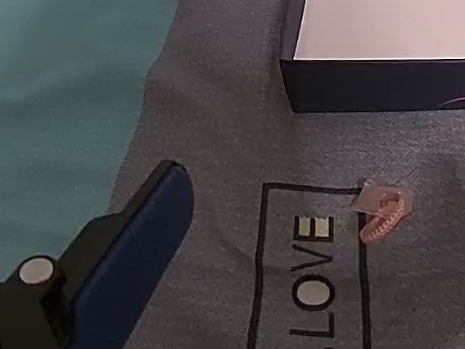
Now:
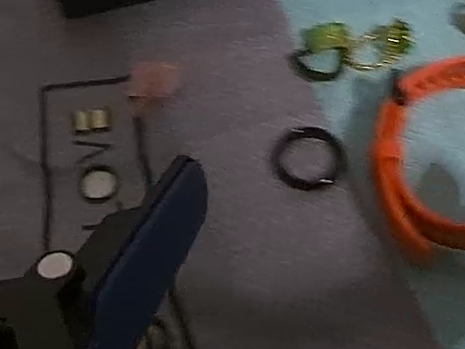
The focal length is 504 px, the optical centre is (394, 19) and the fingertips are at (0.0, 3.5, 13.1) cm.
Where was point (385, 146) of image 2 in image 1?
out of view
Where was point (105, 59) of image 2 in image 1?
[331, 165]
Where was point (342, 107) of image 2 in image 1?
out of view
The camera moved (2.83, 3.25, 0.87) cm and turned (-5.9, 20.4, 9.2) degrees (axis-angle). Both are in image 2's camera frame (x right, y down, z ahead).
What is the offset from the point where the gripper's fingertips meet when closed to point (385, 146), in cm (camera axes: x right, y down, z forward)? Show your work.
Same point in image 1: out of view, so can't triangulate
Depth by eye ≈ 14.4 cm
Right of the camera = (x − centre x) × depth ÷ focal length = (385 − 394) × 14.4 ÷ 504 = -0.3 cm
Down from the camera = (y − centre y) × depth ÷ focal length = (146 − 19) × 14.4 ÷ 504 = 3.6 cm
Offset = (right, down, depth) − fingertips = (-0.3, 3.6, 14.4) − (0.0, 3.5, 13.1) = (-0.3, 0.1, 1.3) cm
Between the fingers? maybe
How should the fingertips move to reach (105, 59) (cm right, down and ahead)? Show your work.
Same point in image 1: (331, 165)
Lens distortion: large, but it mostly cancels out here
Without the rotation = (331, 165) rotated by (5.9, -20.4, -9.2) degrees = (160, 146)
Shift in y = 146 − 59 = 87 px
Pixels from centre = 146 − 19 = 127 px
Depth = (focal length × move down − pixels from centre × move ahead) ÷ shift = (504 × 3.25 − 127 × 0.87) ÷ 87 = (1638 − 110.49) ÷ 87 = 1527.51 ÷ 87 = 17.6 cm
Right of the camera ≈ -11.5 cm
Down from the camera ≈ 1.6 cm
Offset = (right, down, depth) − fingertips = (-11.5, 1.6, 17.6) − (0.0, 3.5, 13.1) = (-11.5, -1.9, 4.5) cm
Between the fingers? no
